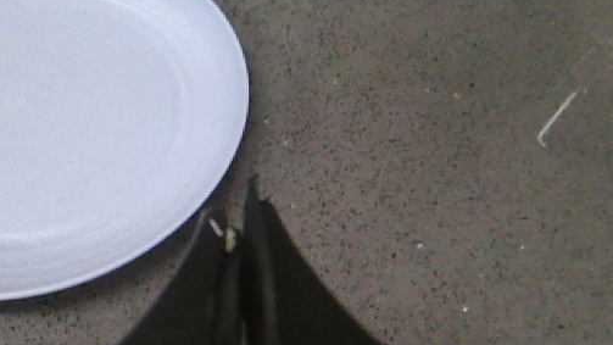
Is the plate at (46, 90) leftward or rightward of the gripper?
Left
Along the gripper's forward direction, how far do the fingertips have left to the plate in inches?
Approximately 8.5 in
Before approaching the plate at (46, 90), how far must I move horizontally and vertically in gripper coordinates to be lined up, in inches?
Left 4.2 in; down 1.9 in
